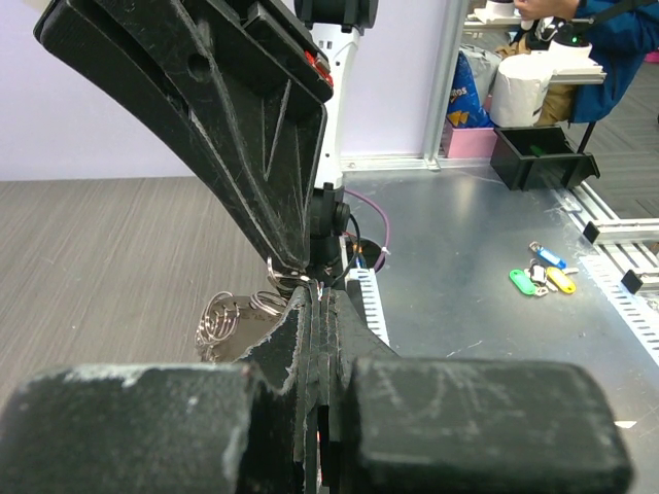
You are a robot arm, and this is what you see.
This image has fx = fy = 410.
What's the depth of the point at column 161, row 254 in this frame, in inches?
25.7 in
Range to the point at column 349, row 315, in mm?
110 mm
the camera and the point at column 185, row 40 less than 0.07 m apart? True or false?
false
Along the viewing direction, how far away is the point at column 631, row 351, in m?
0.525 m
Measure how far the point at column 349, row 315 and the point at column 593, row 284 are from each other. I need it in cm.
64.0 cm
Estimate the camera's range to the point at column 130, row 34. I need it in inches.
5.3 in
